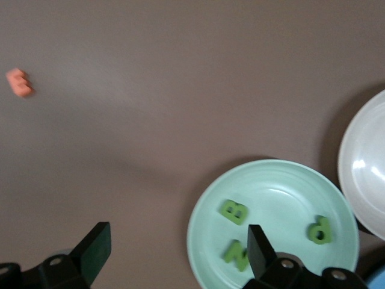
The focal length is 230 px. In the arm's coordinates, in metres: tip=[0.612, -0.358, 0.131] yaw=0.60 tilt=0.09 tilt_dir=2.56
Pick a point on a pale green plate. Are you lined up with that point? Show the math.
Pale green plate: at (283, 187)
Spot straight below the gripper: (190, 194)
Gap right in the image ≈ 0.116 m
Gap up in the image ≈ 0.010 m
Image right, in the arm's axes = (cos(yaw), sin(yaw)) = (cos(0.60), sin(0.60)) = (0.825, 0.565)
Image up, in the arm's axes = (-sin(yaw), cos(yaw)) = (-0.565, 0.825)
Move = gap right * image right + gap up * image up = 0.116 * (0.825, 0.565) + 0.010 * (-0.565, 0.825) = (0.090, 0.074) m
Target = tip + move = (0.612, -0.358) + (0.090, 0.074) = (0.702, -0.284) m
Distance to move = sqrt(0.090^2 + 0.074^2) = 0.117 m
Lined up (within 0.02 m)? 0.117 >= 0.02, so no
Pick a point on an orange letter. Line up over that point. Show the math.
Orange letter: at (19, 82)
Spot straight below the gripper: (190, 194)
Gap right in the image ≈ -0.223 m
Gap up in the image ≈ 0.152 m
Image right, in the arm's axes = (cos(yaw), sin(yaw)) = (cos(0.60), sin(0.60)) = (0.825, 0.565)
Image up, in the arm's axes = (-sin(yaw), cos(yaw)) = (-0.565, 0.825)
Move = gap right * image right + gap up * image up = -0.223 * (0.825, 0.565) + 0.152 * (-0.565, 0.825) = (-0.270, -0.001) m
Target = tip + move = (0.612, -0.358) + (-0.270, -0.001) = (0.342, -0.359) m
Distance to move = sqrt((-0.270)^2 + (-0.001)^2) = 0.270 m
Lined up before moving (within 0.02 m)? 0.270 >= 0.02, so no
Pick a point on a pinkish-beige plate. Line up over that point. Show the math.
Pinkish-beige plate: at (367, 163)
Spot straight below the gripper: (190, 194)
Gap right in the image ≈ 0.218 m
Gap up in the image ≈ 0.039 m
Image right, in the arm's axes = (cos(yaw), sin(yaw)) = (cos(0.60), sin(0.60)) = (0.825, 0.565)
Image up, in the arm's axes = (-sin(yaw), cos(yaw)) = (-0.565, 0.825)
Move = gap right * image right + gap up * image up = 0.218 * (0.825, 0.565) + 0.039 * (-0.565, 0.825) = (0.158, 0.155) m
Target = tip + move = (0.612, -0.358) + (0.158, 0.155) = (0.770, -0.203) m
Distance to move = sqrt(0.158^2 + 0.155^2) = 0.221 m
Lined up before moving (within 0.02 m)? 0.221 >= 0.02, so no
